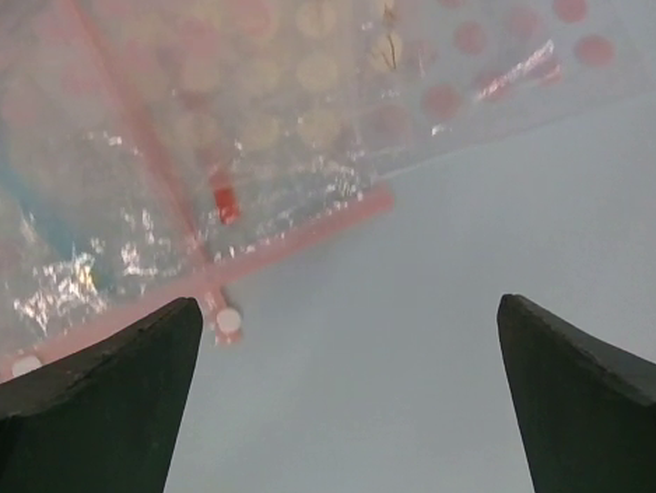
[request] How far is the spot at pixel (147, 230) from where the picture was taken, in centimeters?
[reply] 36.3
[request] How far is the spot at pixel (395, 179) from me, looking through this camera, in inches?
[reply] 14.7
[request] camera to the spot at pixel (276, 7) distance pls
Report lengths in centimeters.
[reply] 39.3
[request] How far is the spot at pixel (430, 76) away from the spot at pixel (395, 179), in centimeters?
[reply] 7.9
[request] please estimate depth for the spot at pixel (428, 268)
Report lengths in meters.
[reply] 0.358
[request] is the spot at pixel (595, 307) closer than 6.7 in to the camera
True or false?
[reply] False.
